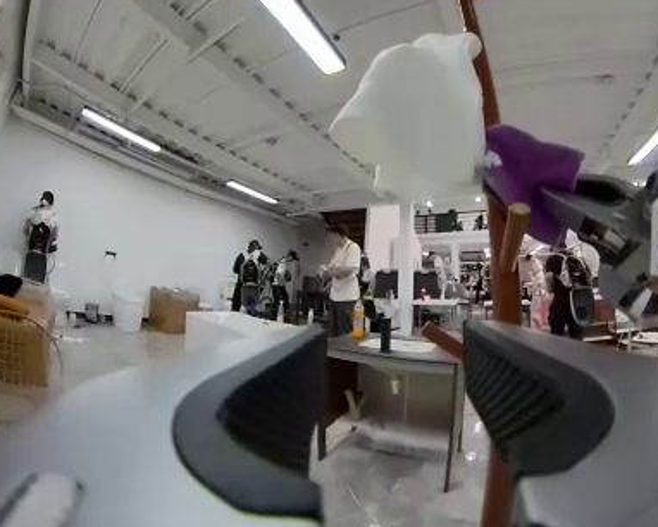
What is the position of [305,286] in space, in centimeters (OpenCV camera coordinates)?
(-44.5, 44.6, 515.8)

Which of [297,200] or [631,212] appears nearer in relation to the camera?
[631,212]

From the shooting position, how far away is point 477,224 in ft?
13.06

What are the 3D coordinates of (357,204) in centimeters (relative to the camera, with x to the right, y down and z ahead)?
(49.5, -107.0, 462.6)

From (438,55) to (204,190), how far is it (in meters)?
5.01

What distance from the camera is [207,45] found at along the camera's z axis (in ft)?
4.87

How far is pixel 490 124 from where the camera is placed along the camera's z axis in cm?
24.1

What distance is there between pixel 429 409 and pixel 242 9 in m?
3.00

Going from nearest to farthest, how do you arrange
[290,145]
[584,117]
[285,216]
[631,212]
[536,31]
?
[631,212], [536,31], [584,117], [290,145], [285,216]

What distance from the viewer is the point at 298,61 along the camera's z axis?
71.17 inches

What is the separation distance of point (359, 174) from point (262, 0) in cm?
297.5

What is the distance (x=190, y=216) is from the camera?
4.53 meters

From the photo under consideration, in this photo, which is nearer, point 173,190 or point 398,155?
point 398,155

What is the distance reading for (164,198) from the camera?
4093 mm

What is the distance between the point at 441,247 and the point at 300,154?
2.92 meters

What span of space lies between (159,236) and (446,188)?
15.867 feet

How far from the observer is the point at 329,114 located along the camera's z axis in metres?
2.53

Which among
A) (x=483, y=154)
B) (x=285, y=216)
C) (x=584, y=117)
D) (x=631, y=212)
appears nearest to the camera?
(x=631, y=212)

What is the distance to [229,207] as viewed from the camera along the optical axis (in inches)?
201.28

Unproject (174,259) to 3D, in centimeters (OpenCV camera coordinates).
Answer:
(-262.7, 1.4, 439.4)

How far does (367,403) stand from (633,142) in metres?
4.21

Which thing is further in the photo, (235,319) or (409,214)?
(409,214)

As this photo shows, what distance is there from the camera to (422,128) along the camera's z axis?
24.0 centimetres
